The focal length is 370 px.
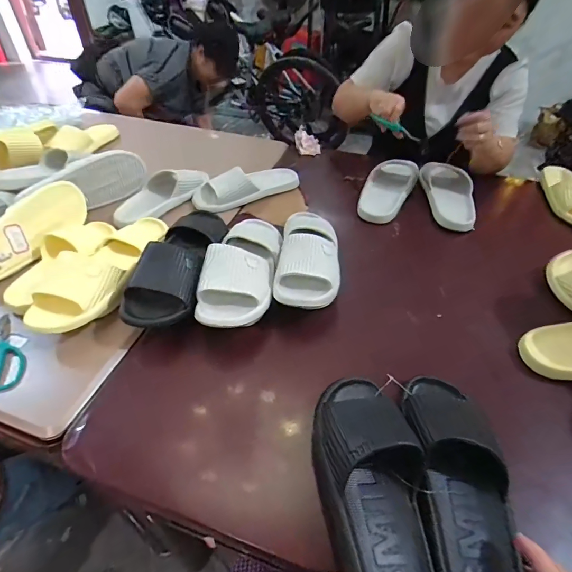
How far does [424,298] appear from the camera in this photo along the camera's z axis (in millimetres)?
641

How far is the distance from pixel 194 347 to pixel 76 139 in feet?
2.509

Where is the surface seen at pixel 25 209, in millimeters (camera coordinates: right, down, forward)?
(-488, -144, 690)

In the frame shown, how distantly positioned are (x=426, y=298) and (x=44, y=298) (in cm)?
61.3

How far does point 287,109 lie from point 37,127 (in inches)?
78.99

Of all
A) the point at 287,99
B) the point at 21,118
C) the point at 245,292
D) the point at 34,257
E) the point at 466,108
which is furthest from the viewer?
the point at 287,99

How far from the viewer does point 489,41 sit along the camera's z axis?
89.8 cm

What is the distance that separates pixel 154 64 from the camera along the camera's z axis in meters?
1.567

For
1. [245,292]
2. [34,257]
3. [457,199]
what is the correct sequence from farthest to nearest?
1. [457,199]
2. [34,257]
3. [245,292]

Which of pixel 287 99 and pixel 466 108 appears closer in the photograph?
pixel 466 108

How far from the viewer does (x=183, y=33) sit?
234.2 centimetres

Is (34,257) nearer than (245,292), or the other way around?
(245,292)

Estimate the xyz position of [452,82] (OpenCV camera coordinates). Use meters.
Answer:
(0.451, -0.551, 0.999)

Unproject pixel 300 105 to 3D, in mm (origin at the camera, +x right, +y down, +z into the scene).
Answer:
(99, -1268, 2593)

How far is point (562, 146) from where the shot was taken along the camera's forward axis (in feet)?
3.567

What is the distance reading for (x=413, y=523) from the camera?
387mm

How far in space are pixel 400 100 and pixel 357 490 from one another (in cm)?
81.1

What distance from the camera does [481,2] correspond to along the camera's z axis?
0.832 m

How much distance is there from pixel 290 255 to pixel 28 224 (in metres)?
0.502

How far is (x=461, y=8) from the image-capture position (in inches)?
34.42

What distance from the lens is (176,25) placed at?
234.1cm

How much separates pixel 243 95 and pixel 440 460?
2.675 metres

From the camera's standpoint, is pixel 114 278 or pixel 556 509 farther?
pixel 114 278
